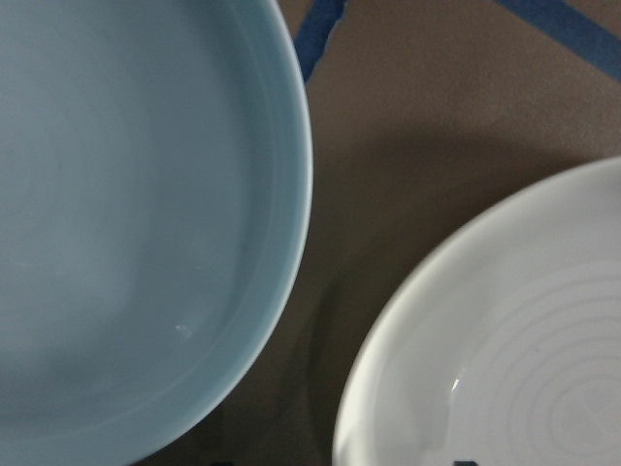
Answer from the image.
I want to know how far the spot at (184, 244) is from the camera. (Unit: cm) About 13.5 centimetres.
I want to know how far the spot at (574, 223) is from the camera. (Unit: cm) About 13.9 centimetres.
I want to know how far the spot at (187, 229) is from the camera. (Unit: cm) About 13.4 centimetres.
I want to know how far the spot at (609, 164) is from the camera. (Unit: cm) About 12.7 centimetres.
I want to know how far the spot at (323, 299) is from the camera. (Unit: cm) About 14.7 centimetres.
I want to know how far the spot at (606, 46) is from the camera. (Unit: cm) About 13.6 centimetres.
